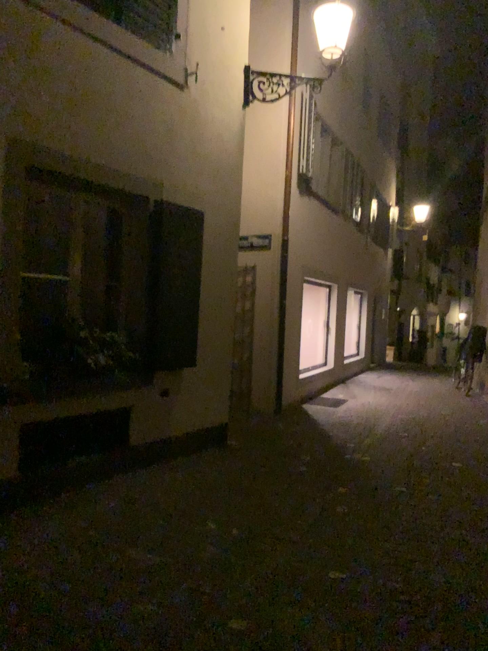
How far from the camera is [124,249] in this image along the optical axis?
4793 millimetres

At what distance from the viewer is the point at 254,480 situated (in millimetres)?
4727

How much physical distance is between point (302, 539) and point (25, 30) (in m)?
3.93

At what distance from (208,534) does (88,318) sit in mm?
1831

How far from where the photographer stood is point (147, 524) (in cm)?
372

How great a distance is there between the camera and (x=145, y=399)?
4906 millimetres

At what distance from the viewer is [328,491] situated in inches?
181

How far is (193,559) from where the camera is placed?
10.9ft

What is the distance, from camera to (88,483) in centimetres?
432

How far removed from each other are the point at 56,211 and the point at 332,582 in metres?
3.19

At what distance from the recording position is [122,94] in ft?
14.7

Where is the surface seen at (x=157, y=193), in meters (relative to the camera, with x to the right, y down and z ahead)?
(-0.77, -1.13, 4.91)

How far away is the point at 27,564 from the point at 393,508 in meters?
2.67

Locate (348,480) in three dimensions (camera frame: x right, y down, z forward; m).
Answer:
(0.93, 1.44, 4.83)

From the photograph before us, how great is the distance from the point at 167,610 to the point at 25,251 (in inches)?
98.6

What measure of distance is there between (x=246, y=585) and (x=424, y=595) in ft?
3.27

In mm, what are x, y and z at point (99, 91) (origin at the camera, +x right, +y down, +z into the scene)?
(-1129, -1779, 4277)

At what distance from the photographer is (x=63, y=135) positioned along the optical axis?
4031mm
